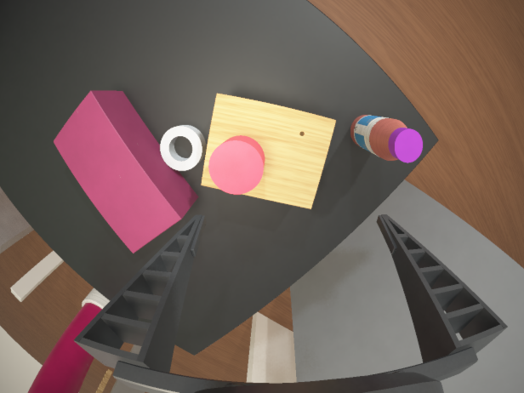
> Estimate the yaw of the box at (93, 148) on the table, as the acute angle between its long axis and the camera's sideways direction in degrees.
55 deg
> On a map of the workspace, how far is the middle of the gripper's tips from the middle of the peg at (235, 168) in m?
0.042 m
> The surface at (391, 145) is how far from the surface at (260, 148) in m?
0.120 m
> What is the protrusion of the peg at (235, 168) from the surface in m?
0.036 m
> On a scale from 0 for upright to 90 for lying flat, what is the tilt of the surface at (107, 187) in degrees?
90 deg
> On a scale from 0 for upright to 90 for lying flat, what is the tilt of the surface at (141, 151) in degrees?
0 deg
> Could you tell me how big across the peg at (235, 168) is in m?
0.048 m
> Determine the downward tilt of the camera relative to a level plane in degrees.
69 deg
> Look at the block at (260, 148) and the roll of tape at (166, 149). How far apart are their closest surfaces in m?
0.016 m
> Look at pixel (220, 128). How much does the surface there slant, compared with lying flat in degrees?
0 deg
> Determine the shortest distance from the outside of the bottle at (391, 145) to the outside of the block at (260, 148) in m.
0.038 m
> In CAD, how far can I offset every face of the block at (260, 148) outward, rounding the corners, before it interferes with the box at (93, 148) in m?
0.043 m
